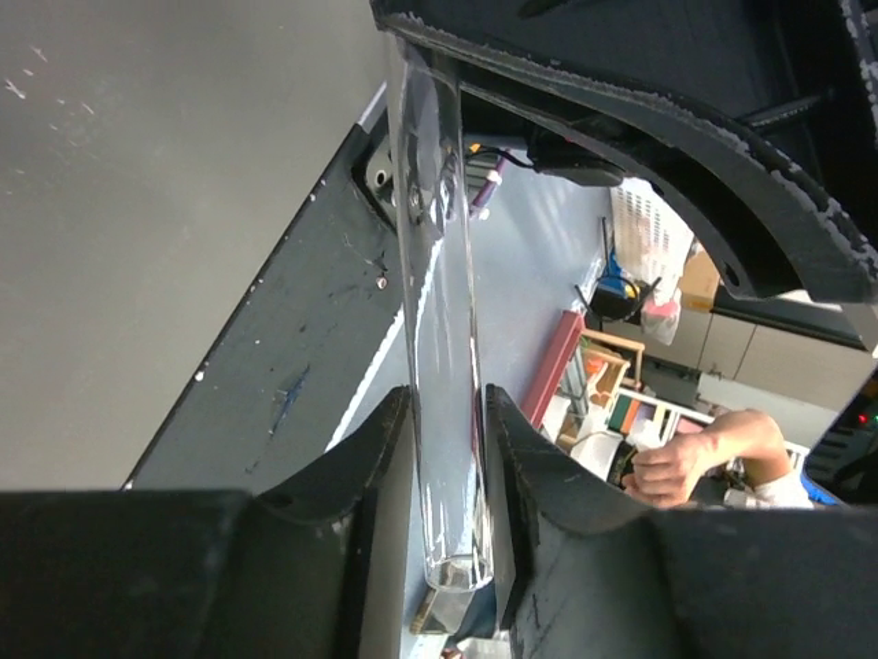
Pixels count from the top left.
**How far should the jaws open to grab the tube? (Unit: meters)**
approximately 0.017 m

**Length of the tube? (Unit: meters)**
approximately 0.125 m

